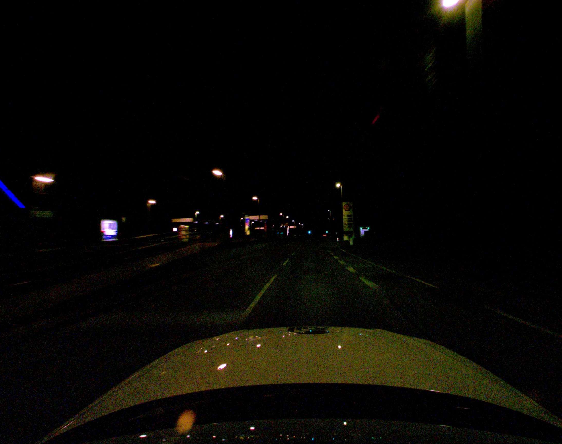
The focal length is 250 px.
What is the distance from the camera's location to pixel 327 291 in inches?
242

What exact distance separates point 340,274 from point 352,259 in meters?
5.20

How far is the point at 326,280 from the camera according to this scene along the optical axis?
24.9 feet

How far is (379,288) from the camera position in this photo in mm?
6195

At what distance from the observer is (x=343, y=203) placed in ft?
124

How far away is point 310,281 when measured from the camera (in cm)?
756

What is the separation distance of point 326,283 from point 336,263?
539cm

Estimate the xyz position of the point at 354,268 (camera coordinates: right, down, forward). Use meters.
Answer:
(3.16, 1.92, 10.13)

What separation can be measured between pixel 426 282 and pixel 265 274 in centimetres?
548

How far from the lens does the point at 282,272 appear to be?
9.60 metres

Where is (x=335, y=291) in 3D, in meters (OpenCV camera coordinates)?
(1.41, 1.76, 6.14)

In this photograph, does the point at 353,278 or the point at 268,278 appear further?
the point at 268,278

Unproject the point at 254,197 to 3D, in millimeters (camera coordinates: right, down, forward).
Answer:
(-2474, -2385, 25116)

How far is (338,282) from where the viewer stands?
7224mm

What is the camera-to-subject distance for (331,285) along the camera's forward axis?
679cm

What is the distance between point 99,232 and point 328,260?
46263 mm

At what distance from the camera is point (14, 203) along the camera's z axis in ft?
115

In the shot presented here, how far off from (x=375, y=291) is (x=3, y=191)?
46.0 m

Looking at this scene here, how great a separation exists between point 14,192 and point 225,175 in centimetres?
4435
